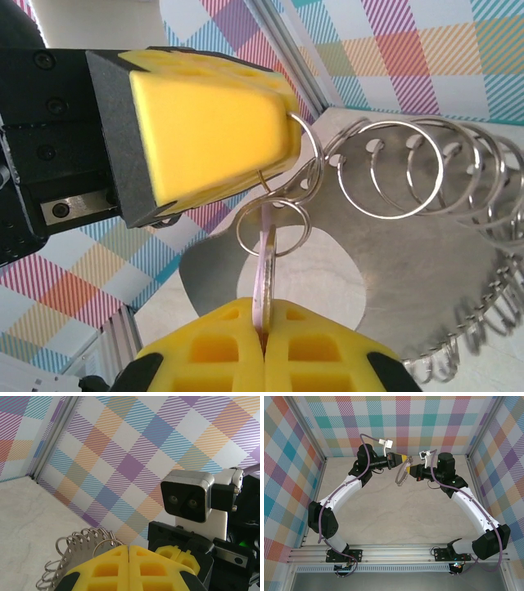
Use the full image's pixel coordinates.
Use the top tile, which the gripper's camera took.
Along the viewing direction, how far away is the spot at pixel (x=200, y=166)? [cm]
8.0 centimetres

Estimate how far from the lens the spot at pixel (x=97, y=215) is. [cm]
13.2 centimetres

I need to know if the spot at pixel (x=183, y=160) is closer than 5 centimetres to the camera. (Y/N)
N

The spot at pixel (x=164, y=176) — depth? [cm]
8.1 centimetres

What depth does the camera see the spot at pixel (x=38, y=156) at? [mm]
112 millimetres

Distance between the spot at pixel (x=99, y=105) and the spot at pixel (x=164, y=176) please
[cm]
4.0 centimetres

